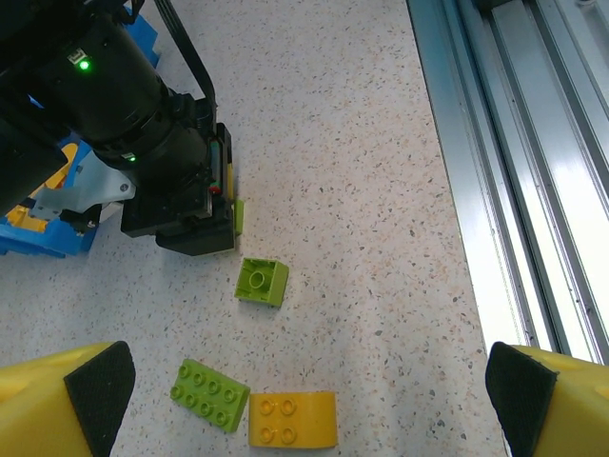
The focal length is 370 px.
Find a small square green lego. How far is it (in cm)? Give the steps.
Position in the image: (262, 282)
Edge pixels: (239, 275), (285, 286)
Apparent size = √((285 - 239)² + (286 - 275)²) = 47 px
Actual size ≈ 3.7 cm
Depth = focal length · actual size / apparent size = 370 · 3.7 / 47 = 29.1 cm
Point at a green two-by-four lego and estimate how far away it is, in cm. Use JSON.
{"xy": [210, 394], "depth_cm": 27.6}
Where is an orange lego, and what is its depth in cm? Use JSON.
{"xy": [292, 419], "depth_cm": 23.3}
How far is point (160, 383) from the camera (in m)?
0.31
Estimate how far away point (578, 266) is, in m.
0.21
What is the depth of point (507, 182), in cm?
25.1
